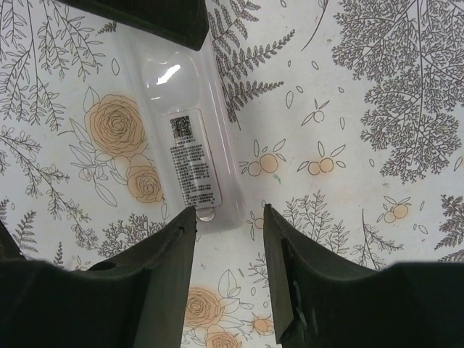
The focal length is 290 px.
**Question:** Does the labelled white battery cover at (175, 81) appear on the right-hand side relative to the gripper? True or false?
**Answer:** False

**Question:** how far do the fingers have to go forward to get to the labelled white battery cover
(Unit: m) Tell me briefly.
**Answer:** 0.053 meters ahead.

